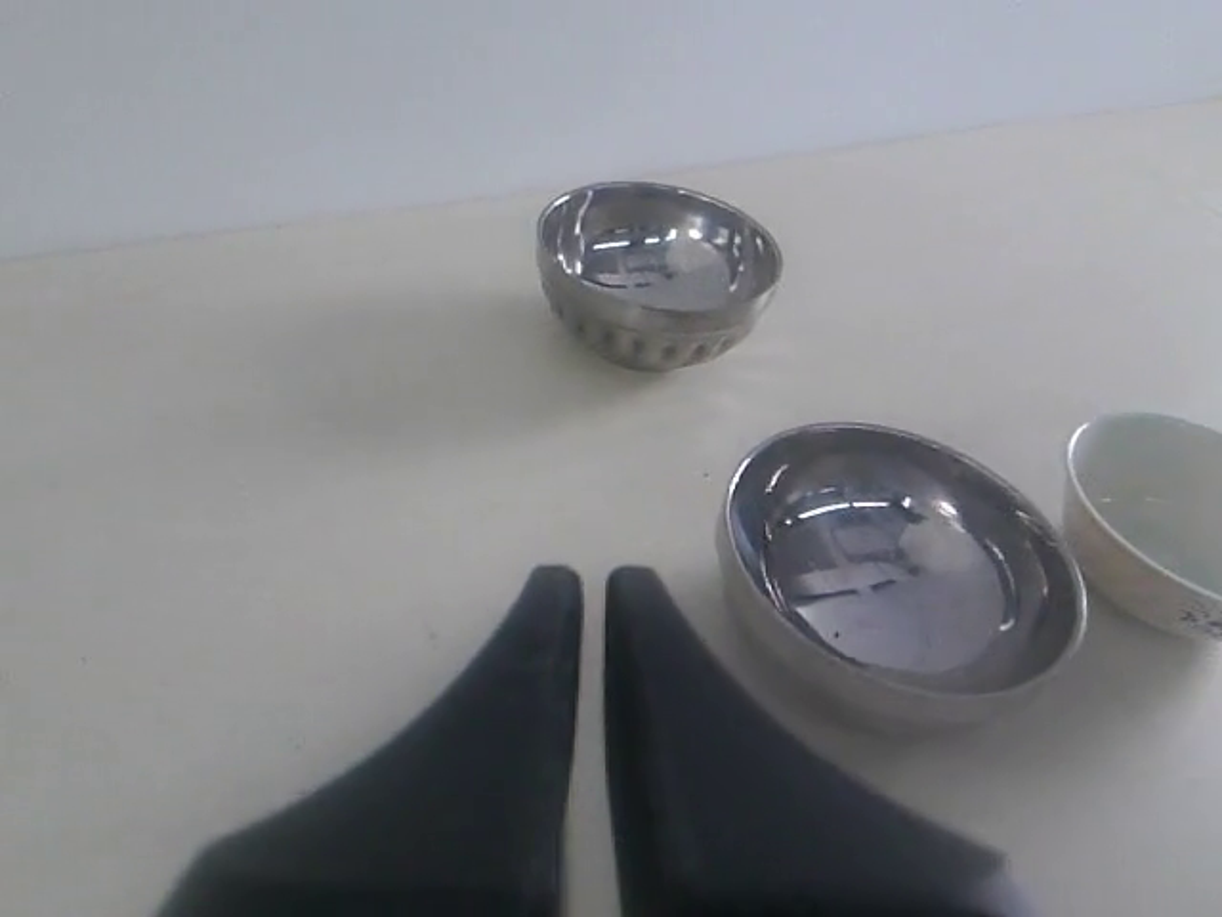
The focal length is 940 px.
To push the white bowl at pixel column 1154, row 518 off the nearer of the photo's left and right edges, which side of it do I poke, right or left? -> left
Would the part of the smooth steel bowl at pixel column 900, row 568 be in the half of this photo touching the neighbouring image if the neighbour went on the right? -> yes
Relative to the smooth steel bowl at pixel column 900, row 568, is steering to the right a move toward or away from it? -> toward
